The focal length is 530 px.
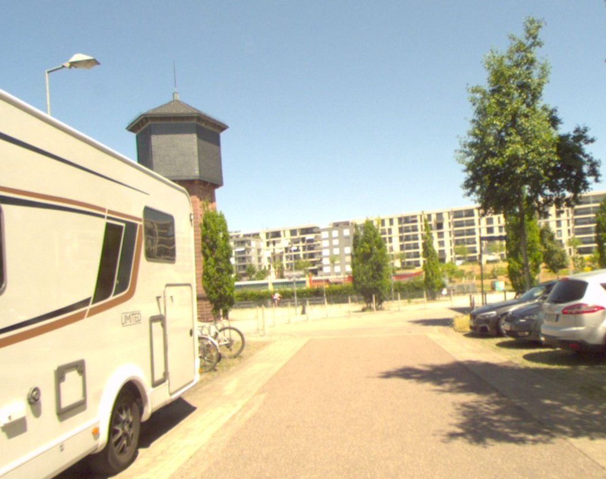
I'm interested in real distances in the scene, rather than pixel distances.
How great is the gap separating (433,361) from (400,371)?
1540 millimetres

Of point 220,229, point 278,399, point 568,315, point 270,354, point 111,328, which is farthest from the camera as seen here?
point 220,229

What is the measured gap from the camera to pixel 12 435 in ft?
10.5

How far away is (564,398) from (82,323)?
6212 millimetres

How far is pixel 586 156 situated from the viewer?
15862mm

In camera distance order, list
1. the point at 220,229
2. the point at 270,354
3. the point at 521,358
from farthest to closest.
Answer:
the point at 220,229 → the point at 270,354 → the point at 521,358

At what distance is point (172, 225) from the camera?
6.21 meters

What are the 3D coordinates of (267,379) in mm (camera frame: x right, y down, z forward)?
(-629, 2638, 9747)

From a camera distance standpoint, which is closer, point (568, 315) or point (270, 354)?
point (568, 315)

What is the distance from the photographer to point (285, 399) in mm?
7820

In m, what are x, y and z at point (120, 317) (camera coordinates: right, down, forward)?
(-1.57, 0.70, 4.75)

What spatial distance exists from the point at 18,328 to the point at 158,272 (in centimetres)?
236

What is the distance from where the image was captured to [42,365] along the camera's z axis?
11.7ft

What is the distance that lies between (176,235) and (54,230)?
2.60 metres

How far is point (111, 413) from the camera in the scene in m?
4.59

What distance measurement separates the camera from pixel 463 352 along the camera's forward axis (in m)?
12.2

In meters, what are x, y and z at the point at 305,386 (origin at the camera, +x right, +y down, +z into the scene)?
(0.07, 2.51, 8.78)

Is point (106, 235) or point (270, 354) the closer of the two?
point (106, 235)

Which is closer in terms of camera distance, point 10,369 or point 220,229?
point 10,369

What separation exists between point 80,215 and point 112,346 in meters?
1.15

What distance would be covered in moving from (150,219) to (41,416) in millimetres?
2524

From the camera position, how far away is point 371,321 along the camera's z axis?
23.1m

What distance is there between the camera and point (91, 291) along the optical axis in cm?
421
